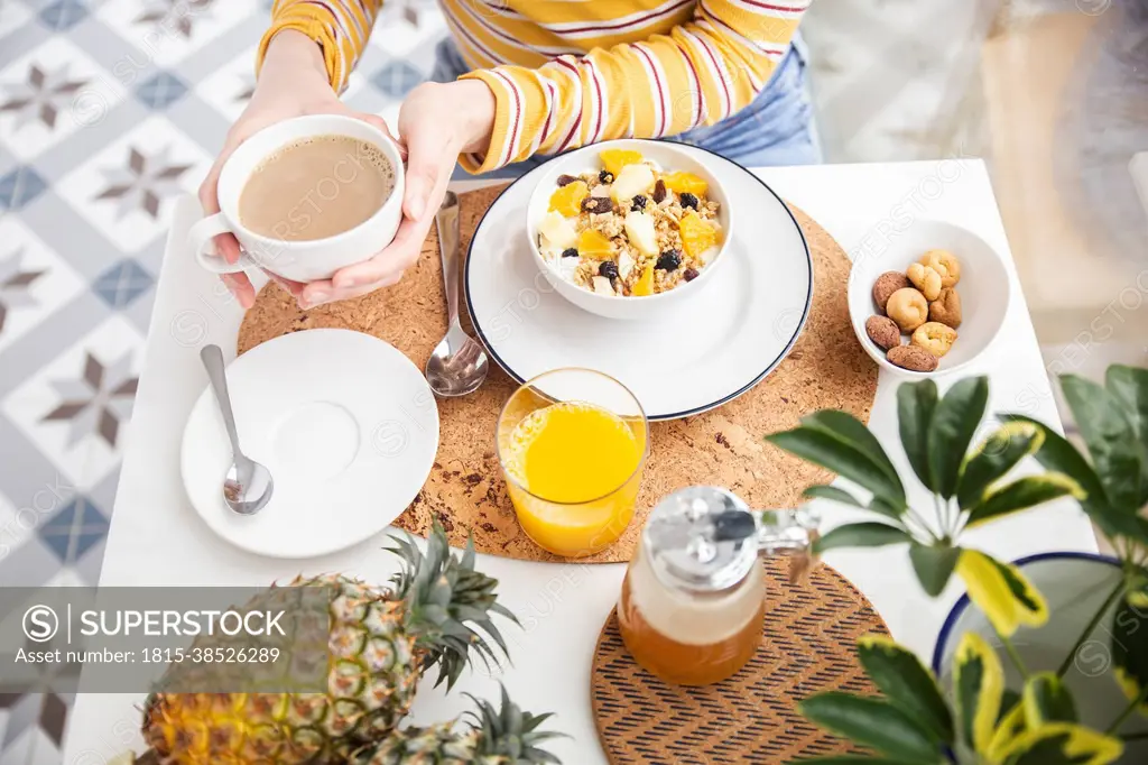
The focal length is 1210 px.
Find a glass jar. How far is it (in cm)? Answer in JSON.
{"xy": [703, 582], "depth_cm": 60.5}
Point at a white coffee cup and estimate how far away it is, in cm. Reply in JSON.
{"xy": [324, 191], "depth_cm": 75.5}
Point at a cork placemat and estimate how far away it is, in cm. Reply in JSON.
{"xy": [670, 443], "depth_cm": 79.1}
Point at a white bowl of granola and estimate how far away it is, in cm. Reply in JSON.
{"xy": [628, 228], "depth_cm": 80.2}
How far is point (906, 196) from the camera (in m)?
0.899
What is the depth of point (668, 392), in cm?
78.4
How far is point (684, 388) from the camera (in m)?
0.786
